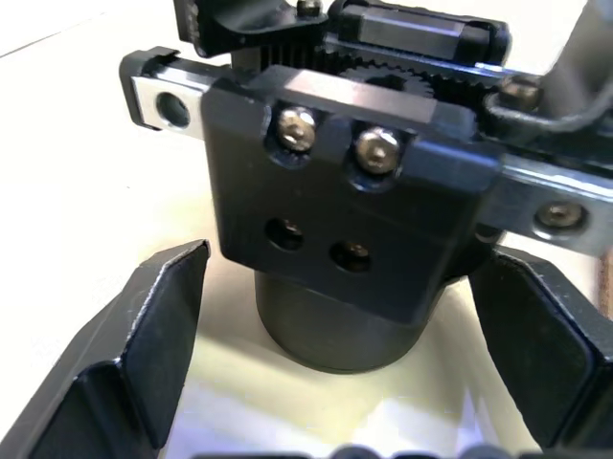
Estimate depth: point column 142, row 361. Give it in m.

0.061

Quick one: point column 9, row 280 nearer the lens than point column 442, row 93? Yes or no?

No

Check if point column 0, row 209 is closer to camera than point column 439, row 66. Yes or no?

No

Between point column 442, row 93 and point column 529, row 315, how far is it, in m?

0.045

Distance of point column 529, row 315 from the lens, in m?

0.070

Work out how far point column 140, row 353 is from the camera's viewpoint. Give it in m.

0.060

